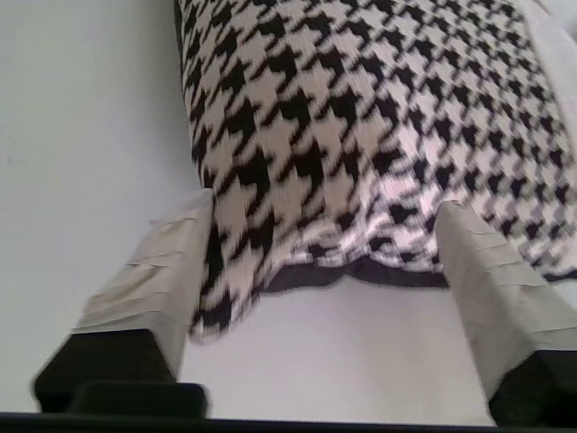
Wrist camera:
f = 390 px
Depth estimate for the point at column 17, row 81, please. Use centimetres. 22.7cm
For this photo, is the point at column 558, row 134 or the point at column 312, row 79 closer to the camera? the point at column 312, row 79
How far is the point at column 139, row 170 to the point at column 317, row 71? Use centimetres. 12.6cm
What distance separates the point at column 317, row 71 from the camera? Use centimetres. 16.6cm
